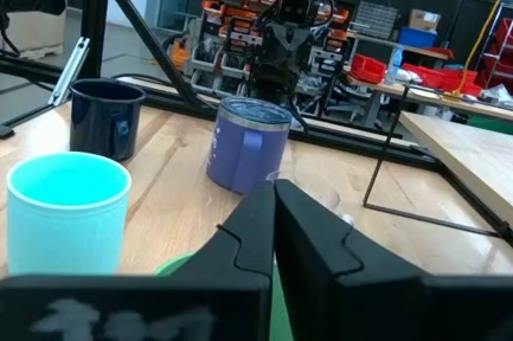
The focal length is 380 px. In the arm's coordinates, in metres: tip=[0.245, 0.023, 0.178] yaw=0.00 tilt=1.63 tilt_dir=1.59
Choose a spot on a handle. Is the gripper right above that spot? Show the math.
Handle: at (247, 169)
Where the gripper would land: below the picture
Offset right in the picture ≈ 0.031 m
Offset up in the picture ≈ 0.334 m
Picture right, in the arm's axes = (cos(yaw), sin(yaw)) = (cos(0.00), sin(0.00)) = (1.000, 0.000)
Picture up, in the arm's axes = (-sin(yaw), cos(yaw)) = (0.000, 1.000)
Move = offset right · picture right + offset up · picture up = 0.031 · (1.000, 0.000) + 0.334 · (0.000, 1.000) = (0.031, 0.334) m
Target = tip + move = (0.245, 0.023) + (0.031, 0.334) = (0.276, 0.357) m
Length of the move = √(0.031² + 0.334²) = 0.335 m
Lined up (within 0.02 m)? 0.335 ≥ 0.02, so no
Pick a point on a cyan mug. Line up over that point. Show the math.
Cyan mug: at (68, 186)
Where the gripper would land: below the picture
Offset right in the picture ≈ -0.129 m
Offset up in the picture ≈ 0.193 m
Picture right, in the arm's axes = (cos(yaw), sin(yaw)) = (cos(0.00), sin(0.00)) = (1.000, 0.000)
Picture up, in the arm's axes = (-sin(yaw), cos(yaw)) = (0.000, 1.000)
Move = offset right · picture right + offset up · picture up = -0.129 · (1.000, 0.000) + 0.193 · (0.000, 1.000) = (-0.129, 0.193) m
Target = tip + move = (0.245, 0.023) + (-0.129, 0.193) = (0.116, 0.216) m
Length of the move = √((-0.129)² + 0.193²) = 0.232 m
Lined up to begin with (within 0.02 m)? 0.232 ≥ 0.02, so no
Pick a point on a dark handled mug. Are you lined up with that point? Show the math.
Dark handled mug: at (109, 104)
Where the gripper would land: below the picture
Offset right in the picture ≈ -0.150 m
Offset up in the picture ≈ 0.361 m
Picture right, in the arm's axes = (cos(yaw), sin(yaw)) = (cos(0.00), sin(0.00)) = (1.000, 0.000)
Picture up, in the arm's axes = (-sin(yaw), cos(yaw)) = (0.000, 1.000)
Move = offset right · picture right + offset up · picture up = -0.150 · (1.000, 0.000) + 0.361 · (0.000, 1.000) = (-0.150, 0.361) m
Target = tip + move = (0.245, 0.023) + (-0.150, 0.361) = (0.095, 0.384) m
Length of the move = √((-0.150)² + 0.361²) = 0.391 m
Lined up (within 0.02 m)? 0.391 ≥ 0.02, so no
